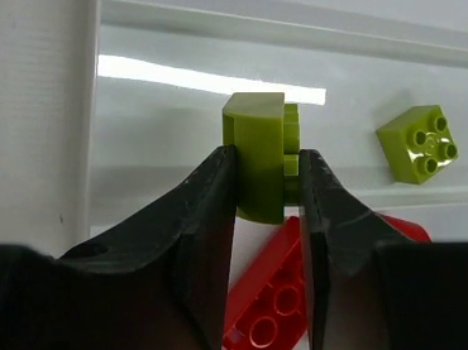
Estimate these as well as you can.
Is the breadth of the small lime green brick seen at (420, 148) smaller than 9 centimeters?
yes
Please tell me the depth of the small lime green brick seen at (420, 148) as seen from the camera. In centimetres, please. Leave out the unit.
25.4
